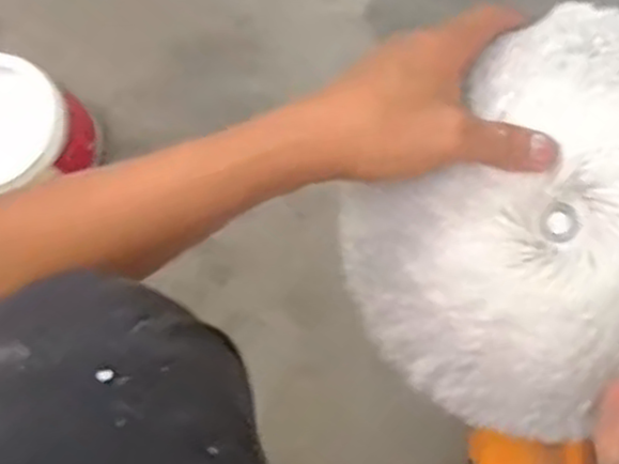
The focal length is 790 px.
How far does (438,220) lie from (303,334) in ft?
0.803

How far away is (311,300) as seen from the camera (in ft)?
2.051

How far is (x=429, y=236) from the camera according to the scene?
0.419m

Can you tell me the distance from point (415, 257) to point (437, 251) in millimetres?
13

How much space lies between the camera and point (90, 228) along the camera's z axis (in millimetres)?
359

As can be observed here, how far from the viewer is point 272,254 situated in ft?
2.081

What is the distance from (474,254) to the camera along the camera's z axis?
408 millimetres

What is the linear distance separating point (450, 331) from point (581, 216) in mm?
96

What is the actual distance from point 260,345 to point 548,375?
28.5cm

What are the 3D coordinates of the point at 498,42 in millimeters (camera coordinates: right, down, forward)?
(104, -105, 422)

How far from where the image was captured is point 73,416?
253mm

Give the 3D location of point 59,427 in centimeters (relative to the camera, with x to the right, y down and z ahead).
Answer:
(-7.1, 5.7, 25.2)

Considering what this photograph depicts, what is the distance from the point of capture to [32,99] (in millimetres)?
698

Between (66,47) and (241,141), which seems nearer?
(241,141)

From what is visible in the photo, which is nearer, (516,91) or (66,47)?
(516,91)

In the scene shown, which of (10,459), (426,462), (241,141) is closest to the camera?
(10,459)

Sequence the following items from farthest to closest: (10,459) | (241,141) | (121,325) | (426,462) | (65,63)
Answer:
1. (65,63)
2. (426,462)
3. (241,141)
4. (121,325)
5. (10,459)

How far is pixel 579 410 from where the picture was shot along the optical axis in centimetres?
41.1

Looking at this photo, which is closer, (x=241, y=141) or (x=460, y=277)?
(x=241, y=141)

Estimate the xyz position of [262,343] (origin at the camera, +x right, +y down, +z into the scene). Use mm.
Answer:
(-34, 89, 644)

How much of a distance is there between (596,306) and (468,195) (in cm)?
9.1

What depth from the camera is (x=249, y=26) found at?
0.686 meters

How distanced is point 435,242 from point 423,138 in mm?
64
